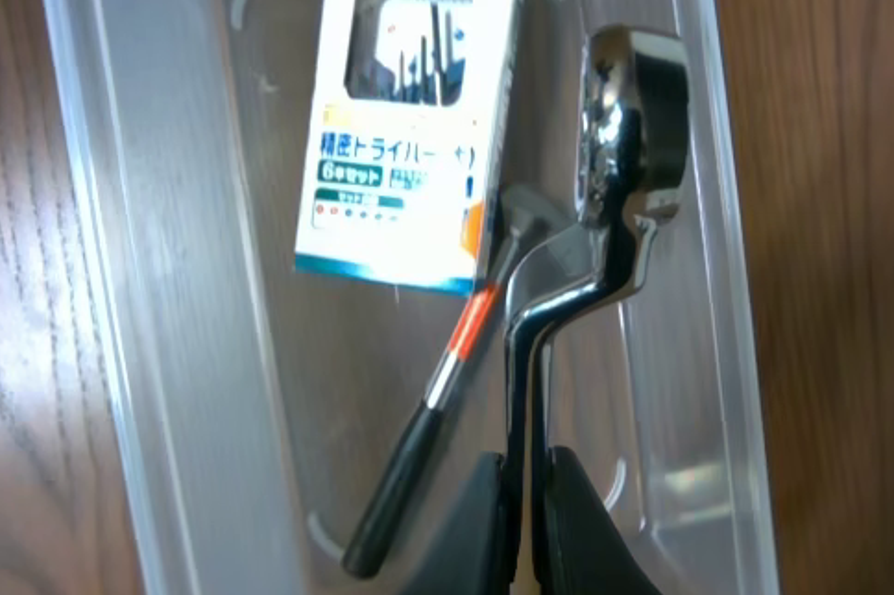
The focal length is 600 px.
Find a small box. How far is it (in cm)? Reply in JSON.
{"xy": [420, 23], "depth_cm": 22.5}
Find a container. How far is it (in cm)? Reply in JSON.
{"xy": [272, 361], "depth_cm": 26.5}
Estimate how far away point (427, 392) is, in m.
0.273
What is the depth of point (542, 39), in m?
0.272
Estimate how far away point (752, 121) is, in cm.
28.5
